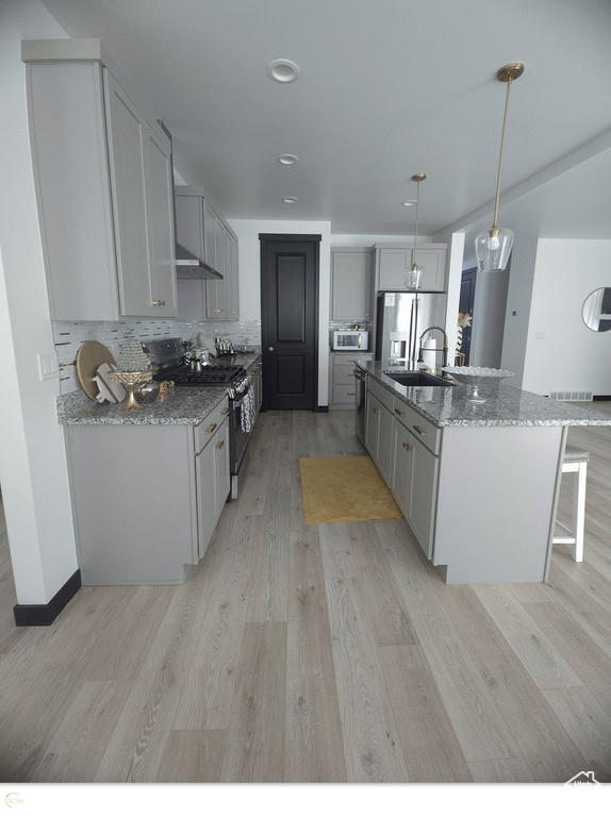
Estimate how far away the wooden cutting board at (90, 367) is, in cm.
200.0
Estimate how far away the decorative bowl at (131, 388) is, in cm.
193.2
